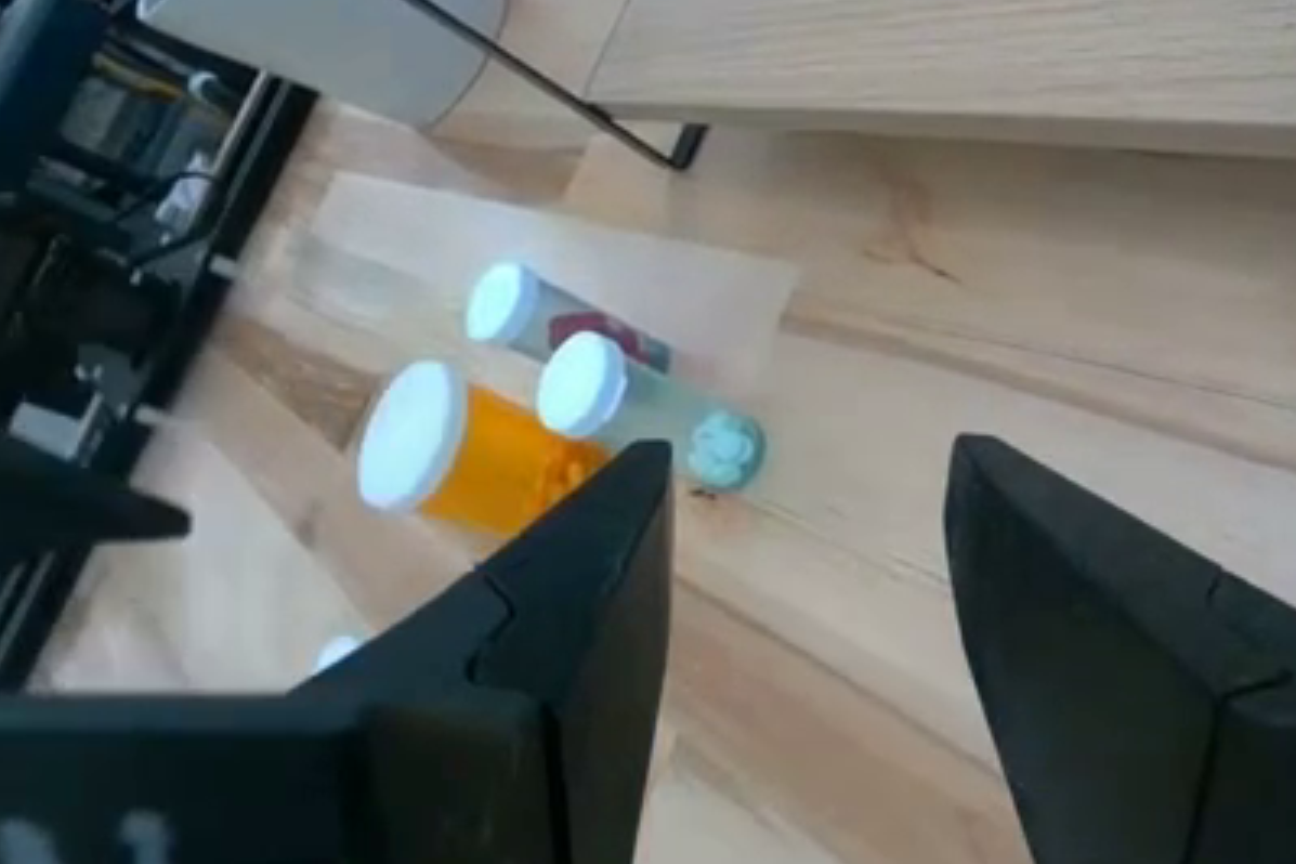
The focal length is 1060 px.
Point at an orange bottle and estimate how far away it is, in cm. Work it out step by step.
Location: (459, 459)
Opposite edges: (443, 518), (507, 401)
Apparent size = √((507 - 443)² + (518 - 401)²) = 133 px
Physical size ≈ 3.7 cm
Distance = focal length × physical size / apparent size = 1060 × 3.7 / 133 = 29.5 cm
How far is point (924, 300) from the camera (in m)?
0.272
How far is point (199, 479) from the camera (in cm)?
58.3
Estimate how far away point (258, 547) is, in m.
0.494
